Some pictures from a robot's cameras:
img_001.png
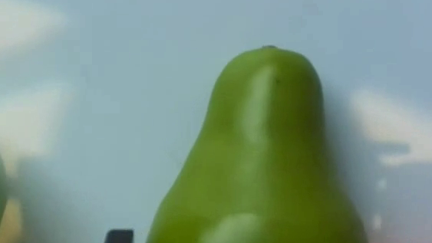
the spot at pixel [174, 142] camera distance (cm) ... 18.9
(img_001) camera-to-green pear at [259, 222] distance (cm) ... 13.7
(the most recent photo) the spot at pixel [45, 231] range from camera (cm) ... 19.4
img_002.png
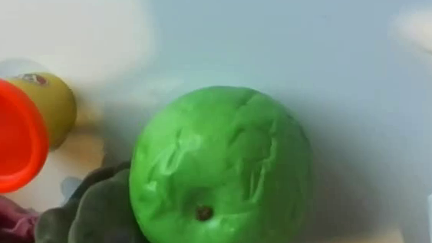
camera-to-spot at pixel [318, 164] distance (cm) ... 27.5
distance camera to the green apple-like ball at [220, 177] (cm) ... 21.1
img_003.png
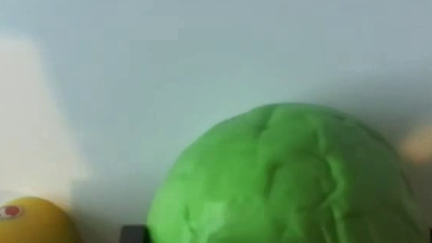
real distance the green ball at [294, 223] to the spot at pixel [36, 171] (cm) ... 11.7
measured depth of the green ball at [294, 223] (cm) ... 12.7
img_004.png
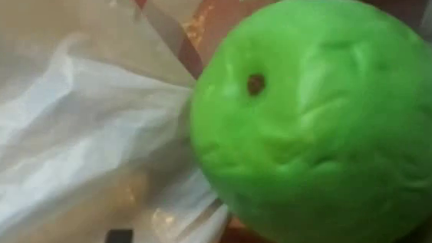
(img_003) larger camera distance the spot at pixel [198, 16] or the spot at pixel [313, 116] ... spot at pixel [198, 16]
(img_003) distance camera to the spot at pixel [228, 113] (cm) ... 19.2
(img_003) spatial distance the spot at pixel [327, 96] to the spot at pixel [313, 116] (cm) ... 3.9
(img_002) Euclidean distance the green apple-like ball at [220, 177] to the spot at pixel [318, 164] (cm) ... 8.0
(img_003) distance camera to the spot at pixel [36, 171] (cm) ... 20.7
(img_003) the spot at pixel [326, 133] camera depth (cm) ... 14.3
